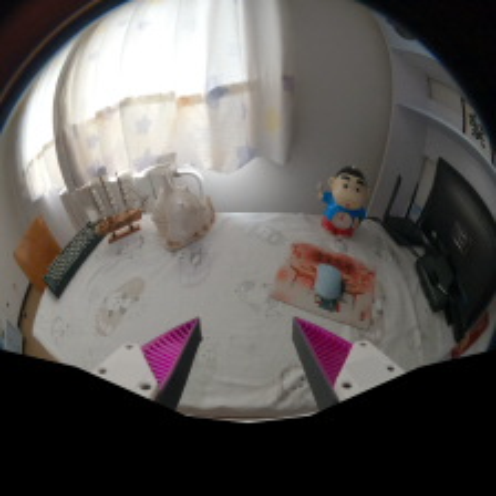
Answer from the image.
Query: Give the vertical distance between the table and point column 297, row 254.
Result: Around 0.0 in.
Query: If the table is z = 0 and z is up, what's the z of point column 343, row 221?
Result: Around 2.4 in.
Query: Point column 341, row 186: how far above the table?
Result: Around 6.7 in.
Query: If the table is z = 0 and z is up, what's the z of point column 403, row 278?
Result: Around 0.0 in.
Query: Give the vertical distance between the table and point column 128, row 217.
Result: Around 2.5 in.
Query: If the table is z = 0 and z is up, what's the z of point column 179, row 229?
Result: Around 2.3 in.
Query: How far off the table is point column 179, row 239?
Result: Around 1.1 in.
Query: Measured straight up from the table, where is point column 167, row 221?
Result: Around 2.9 in.
